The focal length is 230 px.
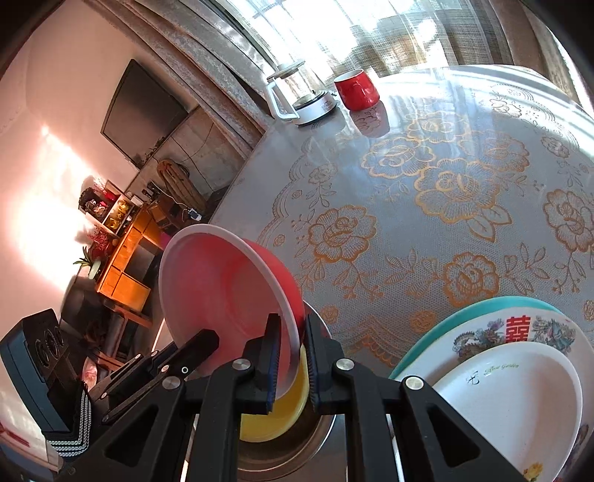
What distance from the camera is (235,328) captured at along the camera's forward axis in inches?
6.87

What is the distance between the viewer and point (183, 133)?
127.3 cm

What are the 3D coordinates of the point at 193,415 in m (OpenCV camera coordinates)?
(-0.036, 0.057, 0.063)

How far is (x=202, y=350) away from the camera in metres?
0.151

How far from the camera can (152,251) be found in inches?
103.94

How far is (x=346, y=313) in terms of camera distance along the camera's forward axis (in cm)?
21.0

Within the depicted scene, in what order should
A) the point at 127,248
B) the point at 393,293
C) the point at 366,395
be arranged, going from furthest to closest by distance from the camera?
the point at 127,248, the point at 393,293, the point at 366,395

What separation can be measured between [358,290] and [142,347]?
2.748 metres

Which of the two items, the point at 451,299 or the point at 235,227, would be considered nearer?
the point at 451,299

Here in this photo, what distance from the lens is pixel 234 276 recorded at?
166 mm

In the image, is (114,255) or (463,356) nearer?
(463,356)

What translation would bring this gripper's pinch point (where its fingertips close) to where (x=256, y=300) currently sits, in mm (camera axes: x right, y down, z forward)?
(-27, -5, 35)

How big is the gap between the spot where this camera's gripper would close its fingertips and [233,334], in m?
0.070

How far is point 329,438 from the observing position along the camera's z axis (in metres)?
0.148

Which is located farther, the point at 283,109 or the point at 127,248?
the point at 127,248

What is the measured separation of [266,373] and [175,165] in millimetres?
1898

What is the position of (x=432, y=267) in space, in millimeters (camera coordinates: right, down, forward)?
(130, 9, 182)

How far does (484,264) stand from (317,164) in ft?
1.043

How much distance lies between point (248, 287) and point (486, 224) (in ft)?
0.760

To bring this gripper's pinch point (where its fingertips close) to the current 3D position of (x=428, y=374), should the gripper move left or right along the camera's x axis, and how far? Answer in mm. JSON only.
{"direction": "right", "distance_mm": 84}

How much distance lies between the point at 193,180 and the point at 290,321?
187.1 centimetres

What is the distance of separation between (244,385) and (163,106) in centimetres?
163.0

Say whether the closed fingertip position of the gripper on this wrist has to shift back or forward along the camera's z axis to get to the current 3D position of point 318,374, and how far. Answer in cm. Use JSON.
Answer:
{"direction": "back", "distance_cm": 5.5}

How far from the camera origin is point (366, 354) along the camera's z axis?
17.7 cm

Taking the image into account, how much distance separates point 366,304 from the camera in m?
0.204

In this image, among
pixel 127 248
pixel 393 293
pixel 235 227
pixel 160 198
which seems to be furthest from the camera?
pixel 127 248

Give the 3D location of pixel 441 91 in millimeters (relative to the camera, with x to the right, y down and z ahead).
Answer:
(324, -362, 312)
